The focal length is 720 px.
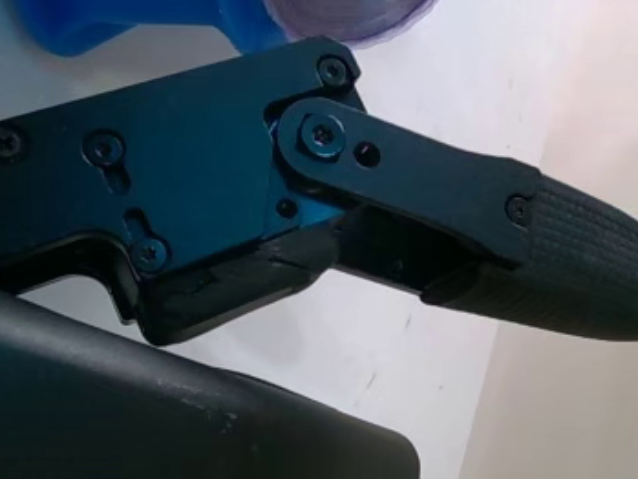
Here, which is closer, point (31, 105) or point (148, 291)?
point (148, 291)

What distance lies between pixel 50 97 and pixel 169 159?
0.139 meters

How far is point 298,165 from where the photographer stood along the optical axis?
85 mm

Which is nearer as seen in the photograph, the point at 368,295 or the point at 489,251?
the point at 489,251

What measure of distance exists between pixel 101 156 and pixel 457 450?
0.559m

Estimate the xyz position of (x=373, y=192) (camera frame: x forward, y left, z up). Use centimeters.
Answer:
(8.7, -0.7, 0.6)

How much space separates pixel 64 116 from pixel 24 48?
0.132 meters

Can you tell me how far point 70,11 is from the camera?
7.59 inches

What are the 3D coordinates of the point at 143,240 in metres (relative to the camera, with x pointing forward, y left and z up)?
(0.082, 0.019, 0.000)

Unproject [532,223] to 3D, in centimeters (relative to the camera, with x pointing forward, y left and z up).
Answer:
(9.1, -2.8, 0.2)

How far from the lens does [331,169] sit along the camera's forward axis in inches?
3.40

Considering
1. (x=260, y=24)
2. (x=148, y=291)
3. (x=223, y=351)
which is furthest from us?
(x=223, y=351)

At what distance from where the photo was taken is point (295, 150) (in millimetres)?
86

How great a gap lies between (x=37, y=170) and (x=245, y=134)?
2.3 centimetres

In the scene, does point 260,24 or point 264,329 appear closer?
point 260,24

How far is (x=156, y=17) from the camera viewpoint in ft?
0.588

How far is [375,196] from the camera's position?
87 millimetres

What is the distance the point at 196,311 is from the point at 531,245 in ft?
0.139

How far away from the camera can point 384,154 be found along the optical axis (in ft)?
0.291

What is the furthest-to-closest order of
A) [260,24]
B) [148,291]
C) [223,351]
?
1. [223,351]
2. [260,24]
3. [148,291]

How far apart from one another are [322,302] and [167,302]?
11.16 inches

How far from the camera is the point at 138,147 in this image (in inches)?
3.28

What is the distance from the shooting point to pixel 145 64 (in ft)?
0.777
